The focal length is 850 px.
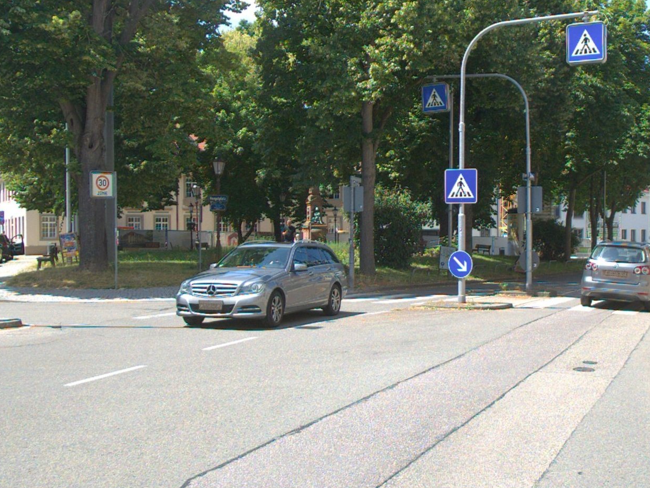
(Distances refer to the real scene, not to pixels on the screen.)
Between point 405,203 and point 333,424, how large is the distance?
28173mm

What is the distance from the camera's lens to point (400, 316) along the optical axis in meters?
16.3

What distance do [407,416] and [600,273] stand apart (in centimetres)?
1354

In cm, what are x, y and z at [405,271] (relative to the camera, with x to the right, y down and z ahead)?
(313, 102, 3276)

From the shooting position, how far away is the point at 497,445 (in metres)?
6.41

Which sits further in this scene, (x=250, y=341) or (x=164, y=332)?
(x=164, y=332)

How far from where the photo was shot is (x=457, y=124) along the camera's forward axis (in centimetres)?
3529

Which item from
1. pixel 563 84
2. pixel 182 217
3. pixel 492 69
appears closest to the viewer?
pixel 492 69

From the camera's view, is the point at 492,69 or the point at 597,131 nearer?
the point at 492,69

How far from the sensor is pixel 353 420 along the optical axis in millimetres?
7225

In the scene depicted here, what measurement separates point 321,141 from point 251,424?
2147 cm

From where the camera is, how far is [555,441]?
21.7 ft

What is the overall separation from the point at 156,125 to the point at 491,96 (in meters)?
14.0

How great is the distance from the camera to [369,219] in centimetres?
2897

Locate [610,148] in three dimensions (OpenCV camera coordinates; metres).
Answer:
(16.09, -5.15, 47.26)

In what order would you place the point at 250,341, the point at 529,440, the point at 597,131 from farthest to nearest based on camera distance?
1. the point at 597,131
2. the point at 250,341
3. the point at 529,440

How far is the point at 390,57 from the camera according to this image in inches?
961

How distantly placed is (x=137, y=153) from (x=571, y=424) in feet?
97.4

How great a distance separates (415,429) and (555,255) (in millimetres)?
52898

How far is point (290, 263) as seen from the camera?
17809 mm

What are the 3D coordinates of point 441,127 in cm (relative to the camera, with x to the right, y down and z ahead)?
(489, -465, 3548)

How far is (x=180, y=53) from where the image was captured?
29486 mm
